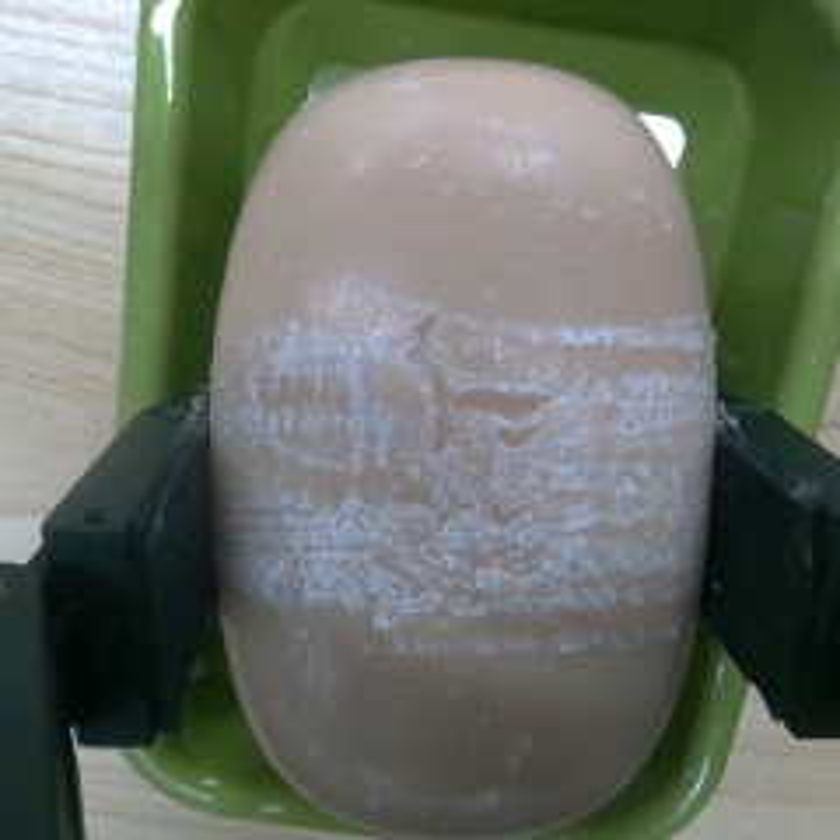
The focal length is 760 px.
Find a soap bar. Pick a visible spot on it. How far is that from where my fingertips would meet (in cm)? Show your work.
Where the fingertips would meet: pixel (464, 463), depth: about 11.2 cm
Soap bar: pixel (463, 365), depth: about 6.8 cm
Forward = object depth - fingertip depth = 6.8 - 11.2 = -4.4 cm
Right of the fingertips: about -0.4 cm
Down from the fingertips: about -1.1 cm
Distance = sqrt(forward^2 + right^2 + down^2) = sqrt((-4.4)^2 + (-0.4)^2 + (-1.1)^2) = 4.6 cm
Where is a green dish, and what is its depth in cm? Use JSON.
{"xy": [757, 78], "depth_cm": 11.5}
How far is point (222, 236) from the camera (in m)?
0.109
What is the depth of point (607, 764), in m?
0.079
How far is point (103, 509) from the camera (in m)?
0.067
